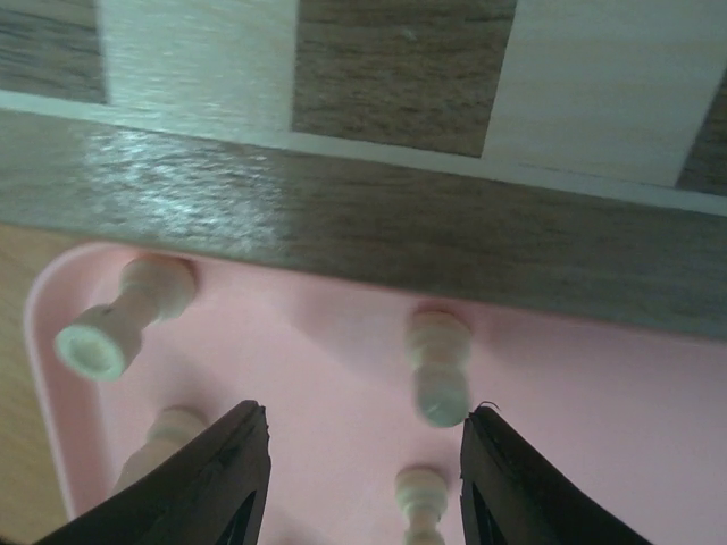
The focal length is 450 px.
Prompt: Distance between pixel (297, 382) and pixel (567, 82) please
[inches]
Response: 3.7 inches

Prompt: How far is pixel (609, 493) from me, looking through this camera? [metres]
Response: 0.127 metres

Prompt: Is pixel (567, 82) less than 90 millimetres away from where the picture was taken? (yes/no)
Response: yes

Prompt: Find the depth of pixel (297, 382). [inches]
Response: 4.8 inches

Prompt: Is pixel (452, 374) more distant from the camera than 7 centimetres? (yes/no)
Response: yes

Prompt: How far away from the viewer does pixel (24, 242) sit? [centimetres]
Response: 11.5 centimetres

